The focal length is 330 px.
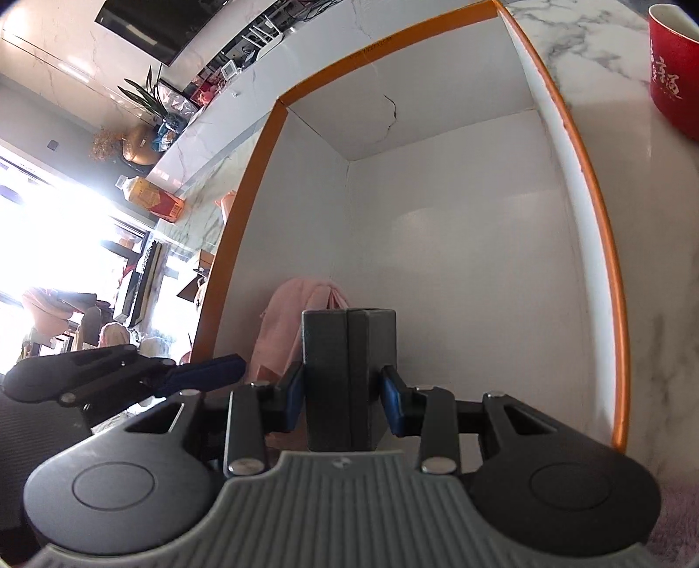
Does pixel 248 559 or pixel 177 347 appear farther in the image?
pixel 177 347

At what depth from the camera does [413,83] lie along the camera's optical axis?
0.690 ft

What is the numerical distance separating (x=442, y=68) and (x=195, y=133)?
2.174 meters

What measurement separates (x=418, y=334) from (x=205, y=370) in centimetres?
14.3

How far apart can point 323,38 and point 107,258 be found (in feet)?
7.982

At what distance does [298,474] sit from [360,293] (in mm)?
218

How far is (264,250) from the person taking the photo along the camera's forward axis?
24.5cm

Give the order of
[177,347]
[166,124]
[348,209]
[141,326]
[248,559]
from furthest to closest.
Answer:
[166,124] > [141,326] > [177,347] > [348,209] > [248,559]

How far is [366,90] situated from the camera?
8.69 inches

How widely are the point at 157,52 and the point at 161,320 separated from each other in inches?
74.02

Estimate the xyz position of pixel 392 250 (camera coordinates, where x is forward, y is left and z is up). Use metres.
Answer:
(0.263, -0.038, 0.036)

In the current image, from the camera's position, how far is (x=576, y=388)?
0.477 ft

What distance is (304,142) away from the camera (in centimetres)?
27.5

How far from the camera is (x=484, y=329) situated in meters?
0.195

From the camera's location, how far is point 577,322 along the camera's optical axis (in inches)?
6.20

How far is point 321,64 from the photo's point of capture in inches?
54.94

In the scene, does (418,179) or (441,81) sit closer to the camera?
(441,81)

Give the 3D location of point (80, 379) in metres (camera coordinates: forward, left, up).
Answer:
(0.105, 0.117, -0.038)

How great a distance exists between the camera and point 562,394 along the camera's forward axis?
0.150 m

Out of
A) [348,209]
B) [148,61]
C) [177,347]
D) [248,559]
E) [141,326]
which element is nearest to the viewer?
[248,559]

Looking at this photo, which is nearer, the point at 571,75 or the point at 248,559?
the point at 248,559

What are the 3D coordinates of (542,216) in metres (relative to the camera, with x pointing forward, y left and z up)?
(0.191, -0.135, 0.053)

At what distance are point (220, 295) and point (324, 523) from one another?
7.44 inches
